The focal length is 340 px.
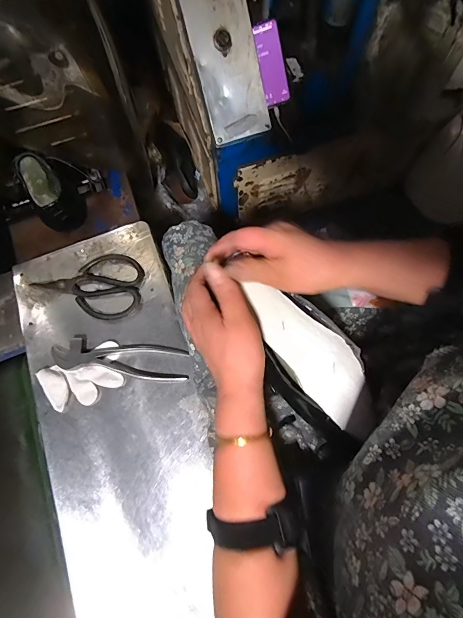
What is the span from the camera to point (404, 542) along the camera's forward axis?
196mm

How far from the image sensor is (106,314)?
1.648 feet

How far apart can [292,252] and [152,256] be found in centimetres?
27.2

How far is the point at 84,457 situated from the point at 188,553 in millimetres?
179

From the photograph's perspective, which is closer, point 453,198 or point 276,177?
point 276,177

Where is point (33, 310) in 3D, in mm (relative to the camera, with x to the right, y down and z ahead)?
(-297, 3, 512)

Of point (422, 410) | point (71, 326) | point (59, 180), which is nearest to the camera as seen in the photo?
point (422, 410)

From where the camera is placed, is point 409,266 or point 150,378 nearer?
point 409,266

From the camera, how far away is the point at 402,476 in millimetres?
237

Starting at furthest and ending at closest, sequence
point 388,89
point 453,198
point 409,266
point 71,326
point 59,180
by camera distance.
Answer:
point 453,198 > point 388,89 > point 59,180 > point 71,326 > point 409,266

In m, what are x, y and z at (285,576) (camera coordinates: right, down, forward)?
(0.041, 0.206, 0.263)

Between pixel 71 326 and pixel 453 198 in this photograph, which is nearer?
pixel 71 326

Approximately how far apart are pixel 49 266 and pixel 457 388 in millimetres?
542

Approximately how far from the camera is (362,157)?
94.6 cm

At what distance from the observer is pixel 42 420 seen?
0.462 meters

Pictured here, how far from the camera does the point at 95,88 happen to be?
18.35 inches

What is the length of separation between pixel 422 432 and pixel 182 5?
31.23 inches

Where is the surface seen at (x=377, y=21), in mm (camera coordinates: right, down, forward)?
(292, -572, 680)

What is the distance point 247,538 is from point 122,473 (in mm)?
232

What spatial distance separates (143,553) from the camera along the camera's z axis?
0.420 m

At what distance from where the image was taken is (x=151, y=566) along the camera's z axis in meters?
0.416

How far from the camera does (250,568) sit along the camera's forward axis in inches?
10.43

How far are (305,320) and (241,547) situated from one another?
21.6 centimetres
